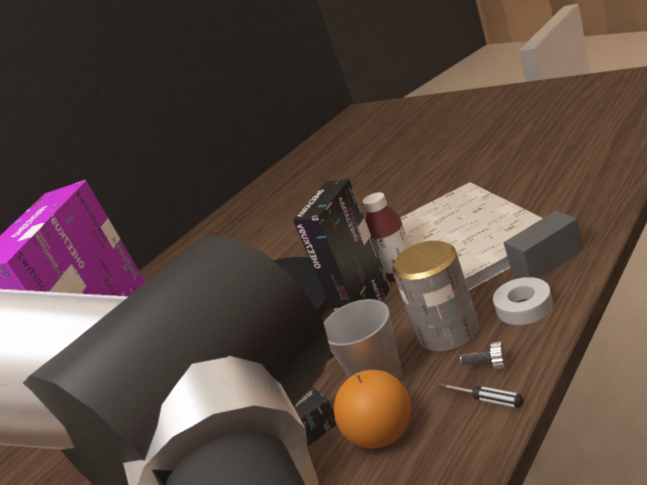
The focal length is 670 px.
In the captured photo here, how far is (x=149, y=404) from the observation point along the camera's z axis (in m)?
0.301

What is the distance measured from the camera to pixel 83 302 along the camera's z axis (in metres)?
0.361

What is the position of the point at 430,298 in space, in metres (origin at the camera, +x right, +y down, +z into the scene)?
(0.116, 0.061, 0.716)

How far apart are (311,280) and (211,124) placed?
563 mm

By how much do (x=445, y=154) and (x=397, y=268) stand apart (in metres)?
0.568

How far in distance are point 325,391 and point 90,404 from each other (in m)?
0.502

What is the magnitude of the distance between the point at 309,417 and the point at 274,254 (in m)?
0.474

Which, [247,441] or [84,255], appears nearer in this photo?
[247,441]

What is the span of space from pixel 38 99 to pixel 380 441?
0.847 meters

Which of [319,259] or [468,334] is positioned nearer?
[468,334]

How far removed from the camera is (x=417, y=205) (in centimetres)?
110.2

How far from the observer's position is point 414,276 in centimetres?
70.9

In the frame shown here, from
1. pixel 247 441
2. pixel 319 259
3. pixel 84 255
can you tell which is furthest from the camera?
pixel 319 259

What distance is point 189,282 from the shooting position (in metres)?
0.347

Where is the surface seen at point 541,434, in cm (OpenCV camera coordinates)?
(20.9, 18.4, 62.9)

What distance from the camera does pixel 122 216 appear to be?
126.3 centimetres

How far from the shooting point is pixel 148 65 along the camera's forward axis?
1.296 meters

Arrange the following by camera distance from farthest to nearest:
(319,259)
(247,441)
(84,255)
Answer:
(319,259), (84,255), (247,441)

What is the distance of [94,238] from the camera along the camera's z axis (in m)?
0.746

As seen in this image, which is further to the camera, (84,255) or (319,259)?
(319,259)

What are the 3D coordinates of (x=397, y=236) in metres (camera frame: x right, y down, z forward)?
(0.099, -0.008, 0.893)

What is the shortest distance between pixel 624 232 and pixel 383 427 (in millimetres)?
422

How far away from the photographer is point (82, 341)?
1.079 feet
